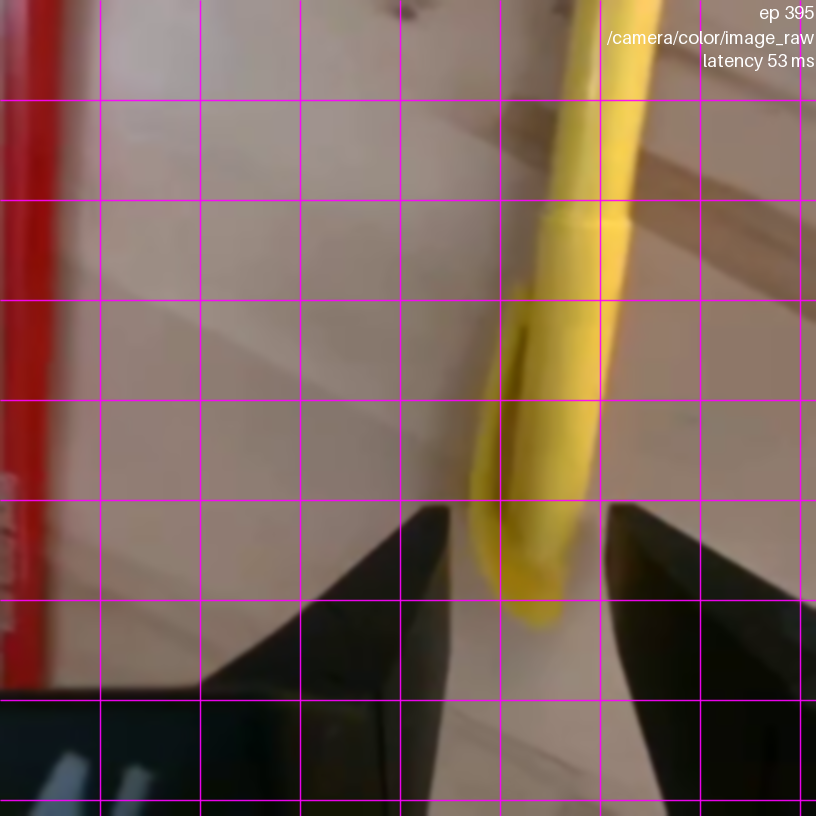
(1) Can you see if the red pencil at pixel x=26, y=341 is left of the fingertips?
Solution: Yes.
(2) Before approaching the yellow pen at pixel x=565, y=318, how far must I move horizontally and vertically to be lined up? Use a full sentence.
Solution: The alignment correction needed for the yellow pen at pixel x=565, y=318 in the gripper's frame is 2 mm right and 33 mm up.
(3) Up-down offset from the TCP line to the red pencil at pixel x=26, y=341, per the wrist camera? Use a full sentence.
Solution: Relative to where the jaws point in the wrist view, the red pencil at pixel x=26, y=341 is 25 mm up.
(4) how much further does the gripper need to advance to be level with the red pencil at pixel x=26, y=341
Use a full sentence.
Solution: The gripper's remaining advance to be level with the red pencil at pixel x=26, y=341 is 16 mm.
